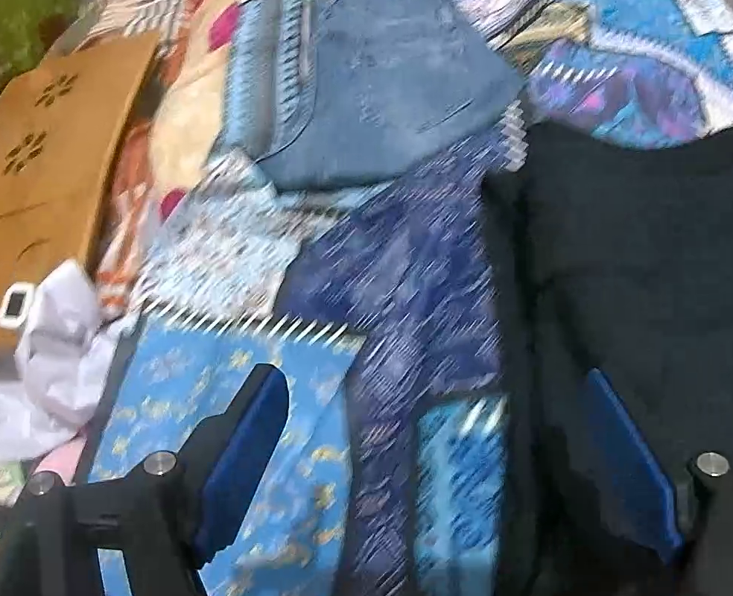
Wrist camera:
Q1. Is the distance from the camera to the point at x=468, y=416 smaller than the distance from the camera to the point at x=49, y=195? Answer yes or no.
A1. yes

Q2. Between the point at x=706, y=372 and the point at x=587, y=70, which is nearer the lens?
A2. point at x=706, y=372

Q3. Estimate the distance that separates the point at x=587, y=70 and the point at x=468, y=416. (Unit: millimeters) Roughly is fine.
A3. 305

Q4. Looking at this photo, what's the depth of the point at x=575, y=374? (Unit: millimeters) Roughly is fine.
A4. 162

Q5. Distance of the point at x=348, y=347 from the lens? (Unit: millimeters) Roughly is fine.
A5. 269

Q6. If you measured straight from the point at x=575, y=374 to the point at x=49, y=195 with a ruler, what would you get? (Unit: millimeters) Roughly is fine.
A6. 519

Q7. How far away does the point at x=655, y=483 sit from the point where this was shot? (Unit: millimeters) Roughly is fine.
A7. 65

